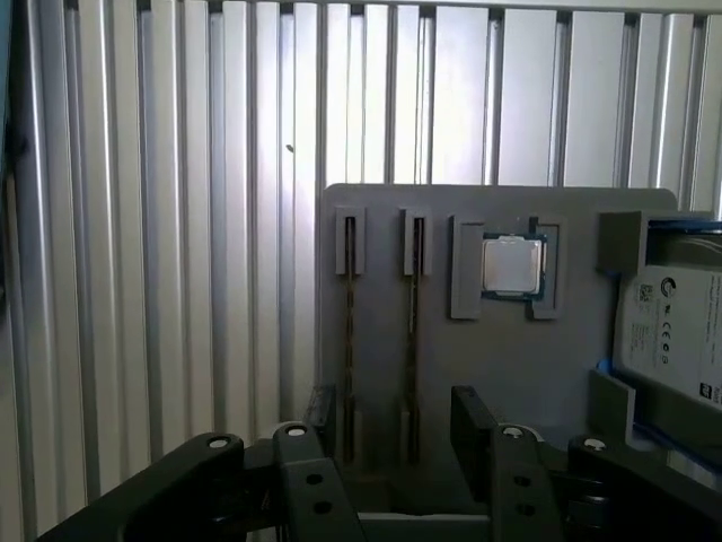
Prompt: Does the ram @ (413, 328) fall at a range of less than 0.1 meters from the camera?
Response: no

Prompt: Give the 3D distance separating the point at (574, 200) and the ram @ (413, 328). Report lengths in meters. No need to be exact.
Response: 0.12 meters

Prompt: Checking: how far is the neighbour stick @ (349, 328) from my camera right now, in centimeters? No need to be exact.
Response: 26 centimeters

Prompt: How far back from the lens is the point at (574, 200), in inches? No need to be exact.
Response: 10 inches

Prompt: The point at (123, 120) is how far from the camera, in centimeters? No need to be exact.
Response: 25 centimeters

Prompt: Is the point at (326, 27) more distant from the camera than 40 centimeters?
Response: no

